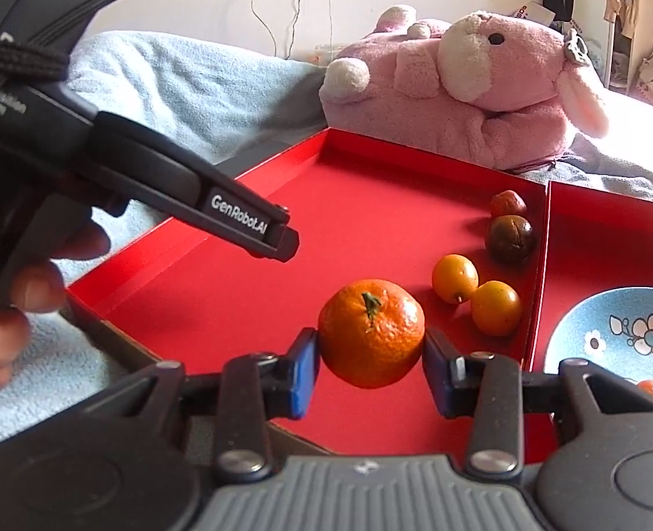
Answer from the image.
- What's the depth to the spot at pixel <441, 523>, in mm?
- Maybe 46 millimetres.
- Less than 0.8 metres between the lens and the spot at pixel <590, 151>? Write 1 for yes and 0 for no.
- 1
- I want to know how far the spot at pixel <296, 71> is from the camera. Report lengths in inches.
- Close to 24.6 inches.
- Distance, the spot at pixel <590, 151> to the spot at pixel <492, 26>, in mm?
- Close to 223 millimetres.
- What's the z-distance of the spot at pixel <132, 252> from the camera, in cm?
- It's 26.2 centimetres away.
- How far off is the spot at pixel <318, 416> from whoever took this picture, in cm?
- The depth is 21.0 centimetres.
